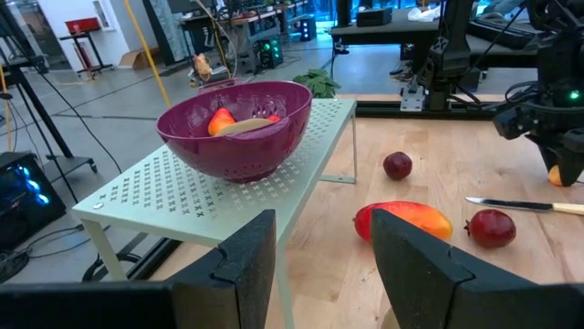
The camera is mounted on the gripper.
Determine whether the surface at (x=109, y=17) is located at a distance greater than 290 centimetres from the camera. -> yes
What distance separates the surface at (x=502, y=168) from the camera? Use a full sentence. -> The estimated depth of the surface at (x=502, y=168) from the camera is 49.8 centimetres.
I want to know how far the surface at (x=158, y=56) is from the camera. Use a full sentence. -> The camera sees the surface at (x=158, y=56) at a depth of 550.4 centimetres.
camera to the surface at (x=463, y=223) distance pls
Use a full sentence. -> Measured from the camera, the surface at (x=463, y=223) is 40.5 centimetres away.
